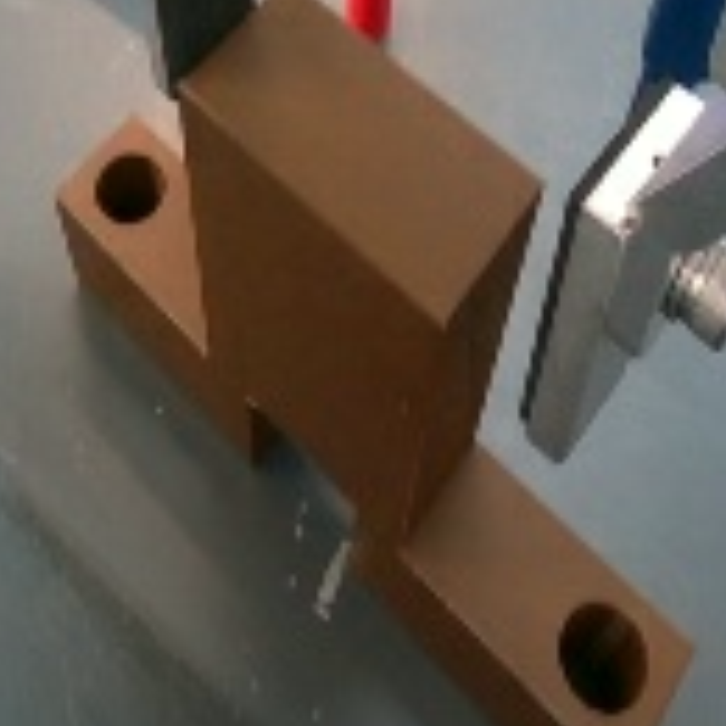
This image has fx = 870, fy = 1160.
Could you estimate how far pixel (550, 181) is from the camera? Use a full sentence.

Pixel (550, 181) appears at a camera distance of 28.5 cm.

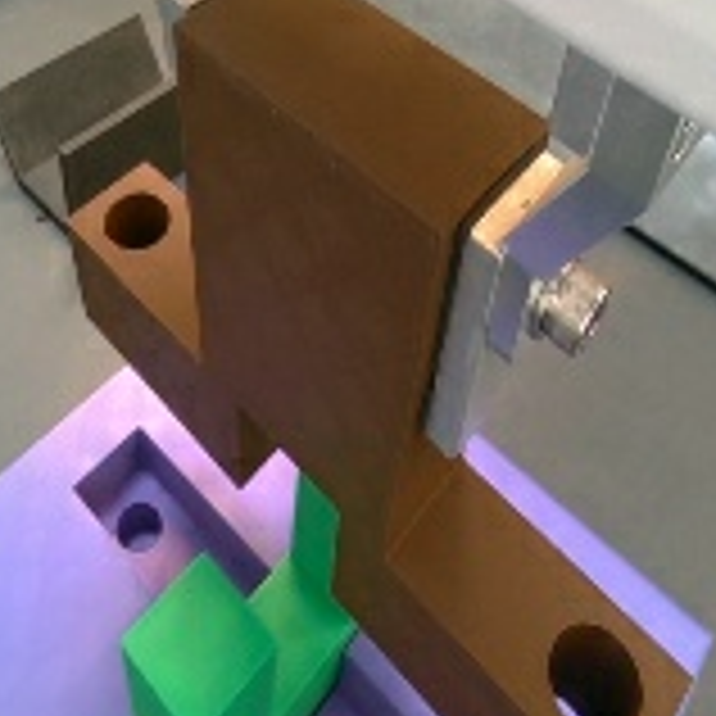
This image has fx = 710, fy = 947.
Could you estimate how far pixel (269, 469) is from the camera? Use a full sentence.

Pixel (269, 469) appears at a camera distance of 28.1 cm.

